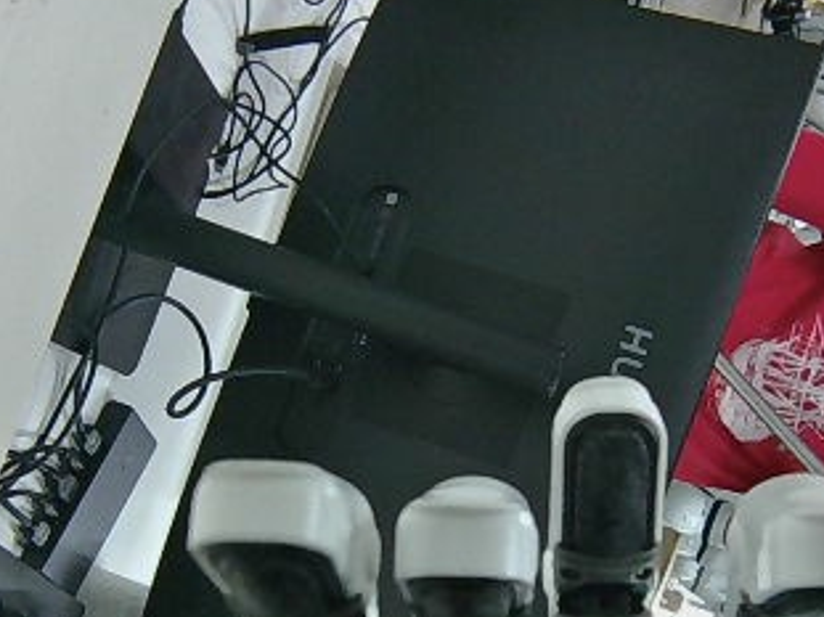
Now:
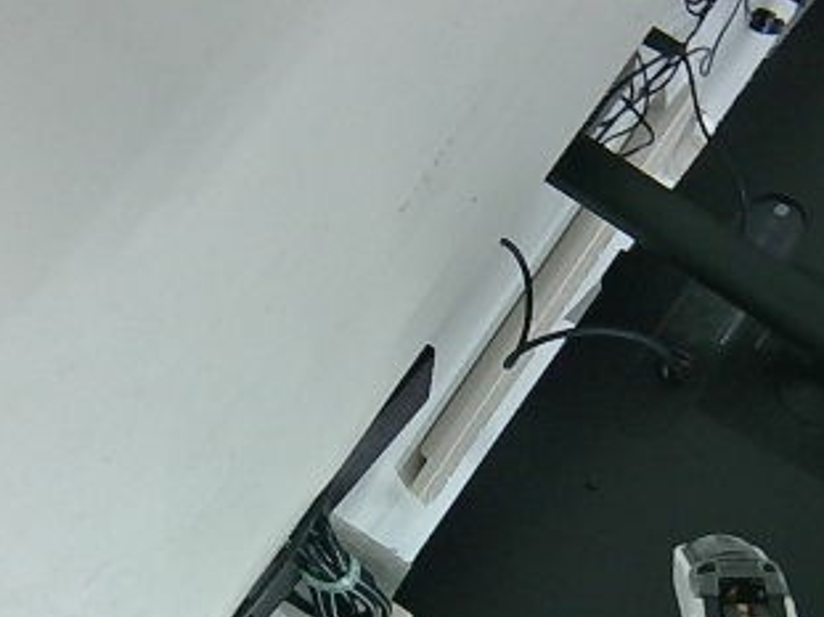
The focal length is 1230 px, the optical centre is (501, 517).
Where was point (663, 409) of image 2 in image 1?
[322, 422]
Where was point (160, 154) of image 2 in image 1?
out of view
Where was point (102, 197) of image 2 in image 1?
out of view
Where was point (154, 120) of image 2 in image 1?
out of view
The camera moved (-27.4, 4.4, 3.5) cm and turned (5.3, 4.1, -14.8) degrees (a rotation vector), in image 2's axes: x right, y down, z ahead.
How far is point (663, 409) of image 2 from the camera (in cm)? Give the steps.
Match in image 1: (322, 422)
Lens distortion: small
Without the rotation = (322, 422) rotated by (-5.3, -4.1, 14.8) degrees = (249, 480)
Parallax in x = 249 - 663 = -414 px
Pixels from centre = 249 - 501 = -252 px
Depth = (focal length * move right - pixels from centre * move ahead) / parallax = (1230 * (-27.4) - (-252) * 3.5) / (-414) = (-33702 - (-882)) / (-414) = -32820 / (-414) = 79.3 cm
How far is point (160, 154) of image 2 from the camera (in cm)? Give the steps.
Match in image 1: out of view, so can't triangulate
Estimated depth: about 33.0 cm
